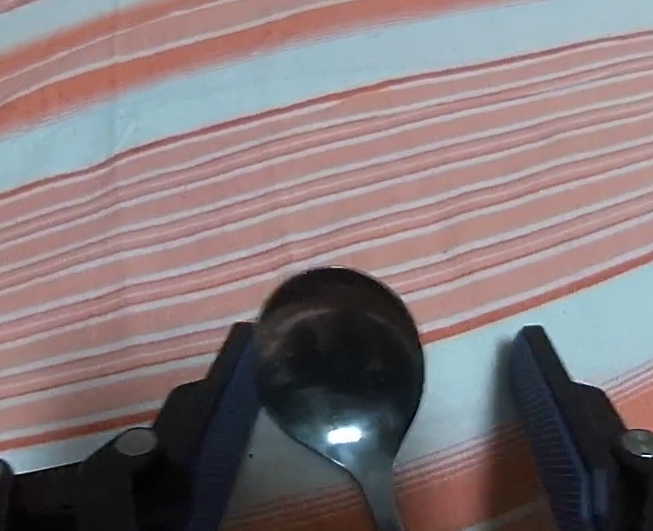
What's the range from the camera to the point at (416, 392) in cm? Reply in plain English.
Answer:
Seen from the camera, the point at (416, 392) lies at a depth of 10.6 centimeters.
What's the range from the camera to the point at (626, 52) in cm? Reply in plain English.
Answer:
Seen from the camera, the point at (626, 52) lies at a depth of 15.9 centimeters.
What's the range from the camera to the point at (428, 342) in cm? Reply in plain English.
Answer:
Seen from the camera, the point at (428, 342) lies at a depth of 12.4 centimeters.
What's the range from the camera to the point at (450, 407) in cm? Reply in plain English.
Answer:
Seen from the camera, the point at (450, 407) lies at a depth of 11.7 centimeters.
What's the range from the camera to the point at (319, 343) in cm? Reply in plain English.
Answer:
Seen from the camera, the point at (319, 343) lies at a depth of 10.4 centimeters.
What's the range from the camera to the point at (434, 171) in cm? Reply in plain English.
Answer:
Seen from the camera, the point at (434, 171) lies at a depth of 14.4 centimeters.
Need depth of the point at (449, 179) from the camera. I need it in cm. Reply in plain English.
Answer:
The camera is separated from the point at (449, 179) by 14.3 centimeters.
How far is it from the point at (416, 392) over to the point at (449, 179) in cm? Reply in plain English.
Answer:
As the crow flies, the point at (416, 392) to the point at (449, 179) is 6.3 centimeters.
